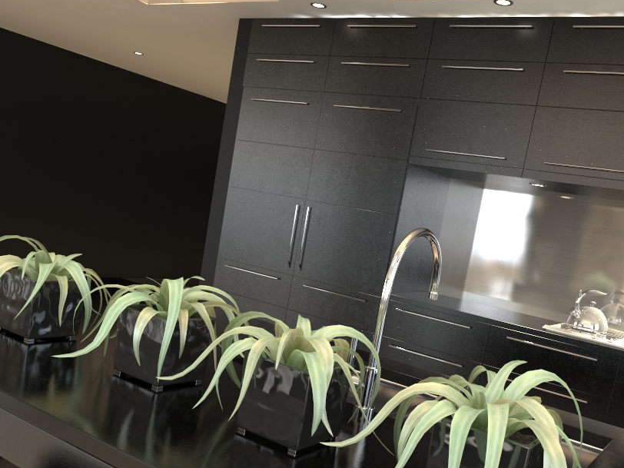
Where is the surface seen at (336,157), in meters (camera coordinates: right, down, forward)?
(0.17, -0.50, 4.54)

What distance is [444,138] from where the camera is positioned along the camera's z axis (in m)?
4.12

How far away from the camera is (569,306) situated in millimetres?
4300

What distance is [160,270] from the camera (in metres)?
9.56

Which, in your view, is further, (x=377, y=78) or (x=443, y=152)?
(x=377, y=78)

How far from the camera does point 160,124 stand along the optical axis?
9.18 metres

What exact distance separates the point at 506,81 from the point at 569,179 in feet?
2.24

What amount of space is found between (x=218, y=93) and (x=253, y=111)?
176 inches

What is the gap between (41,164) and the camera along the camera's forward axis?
782cm

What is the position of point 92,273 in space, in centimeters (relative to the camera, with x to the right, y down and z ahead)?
(-53, 10, 166)

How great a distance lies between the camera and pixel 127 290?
1440 mm

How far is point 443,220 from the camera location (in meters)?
4.82

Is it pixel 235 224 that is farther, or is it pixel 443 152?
pixel 235 224

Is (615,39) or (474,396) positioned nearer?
(474,396)

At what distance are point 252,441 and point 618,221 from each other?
11.9ft

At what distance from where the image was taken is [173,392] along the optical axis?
1.38 meters

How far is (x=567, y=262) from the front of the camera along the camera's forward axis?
14.2 ft

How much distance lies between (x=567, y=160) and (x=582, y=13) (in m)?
0.77

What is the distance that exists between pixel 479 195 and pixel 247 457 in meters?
3.86

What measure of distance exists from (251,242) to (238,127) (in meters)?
0.85

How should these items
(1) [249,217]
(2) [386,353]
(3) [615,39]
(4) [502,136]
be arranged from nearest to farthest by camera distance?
(3) [615,39] < (4) [502,136] < (2) [386,353] < (1) [249,217]

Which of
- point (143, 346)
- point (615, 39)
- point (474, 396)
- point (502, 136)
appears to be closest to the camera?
point (474, 396)

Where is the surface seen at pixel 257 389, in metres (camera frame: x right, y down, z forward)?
(-0.10, 0.28, 1.19)
